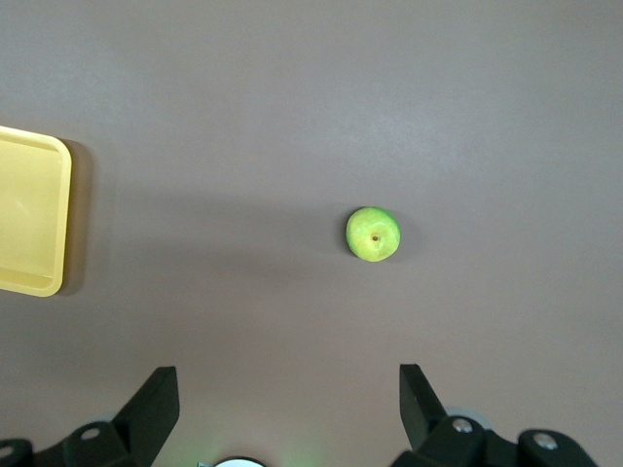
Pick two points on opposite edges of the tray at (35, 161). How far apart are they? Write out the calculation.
Physical span: about 26.3 cm
Edge pixels: (35, 133), (35, 295)
Span in pixels = 295 - 133 = 162 px
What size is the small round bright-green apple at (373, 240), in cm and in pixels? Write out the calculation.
Physical span: about 7.8 cm
Edge pixels: (373, 207), (373, 261)
Span in pixels = 261 - 207 = 54 px
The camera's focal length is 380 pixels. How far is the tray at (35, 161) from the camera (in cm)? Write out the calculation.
Distance = focal length * physical span / span in pixels = 380 * 26.3 / 162 = 61.7 cm
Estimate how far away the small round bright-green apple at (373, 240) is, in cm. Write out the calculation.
Distance = focal length * physical span / span in pixels = 380 * 7.8 / 54 = 54.9 cm
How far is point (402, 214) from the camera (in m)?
0.597
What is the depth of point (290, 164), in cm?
59.2
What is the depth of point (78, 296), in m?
0.652
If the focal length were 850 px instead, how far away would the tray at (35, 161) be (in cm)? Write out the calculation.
Distance = focal length * physical span / span in pixels = 850 * 26.3 / 162 = 138.0 cm
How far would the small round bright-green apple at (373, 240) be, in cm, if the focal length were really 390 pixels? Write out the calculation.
Distance = focal length * physical span / span in pixels = 390 * 7.8 / 54 = 56.3 cm
